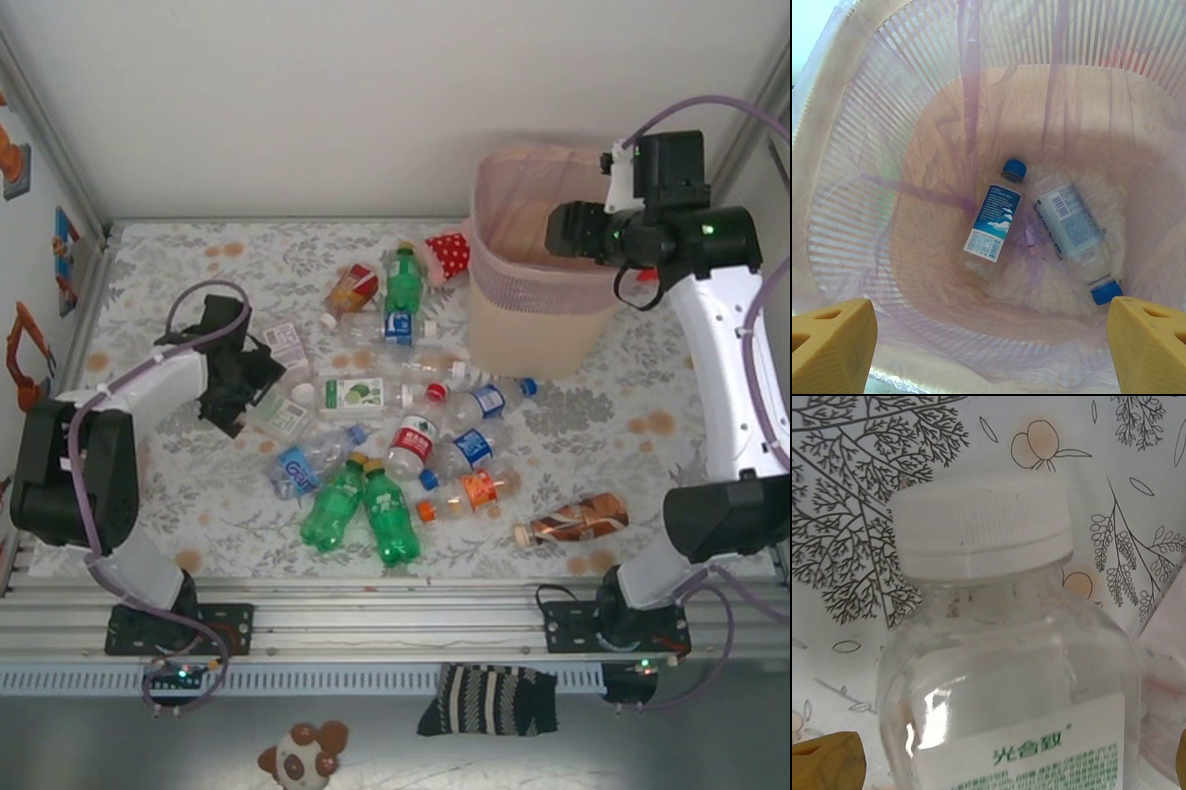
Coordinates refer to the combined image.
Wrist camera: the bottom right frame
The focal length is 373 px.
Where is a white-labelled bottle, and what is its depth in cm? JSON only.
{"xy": [1007, 695], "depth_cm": 8.2}
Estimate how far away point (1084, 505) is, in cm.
11.7
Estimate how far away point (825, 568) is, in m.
0.102
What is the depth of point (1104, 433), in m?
0.111
